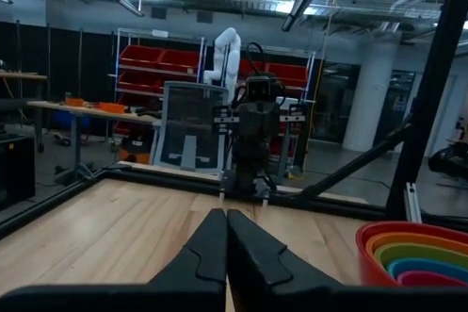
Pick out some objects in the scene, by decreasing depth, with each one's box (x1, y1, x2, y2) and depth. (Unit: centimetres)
red storage bin: [120, 45, 164, 69]; 378.1 cm
red storage bin: [118, 73, 162, 93]; 377.9 cm
red storage bin: [158, 49, 199, 74]; 374.5 cm
red storage bin: [118, 93, 159, 107]; 370.7 cm
wooden workbench: [27, 101, 159, 124]; 286.3 cm
gray mesh office chair: [153, 81, 228, 173]; 230.9 cm

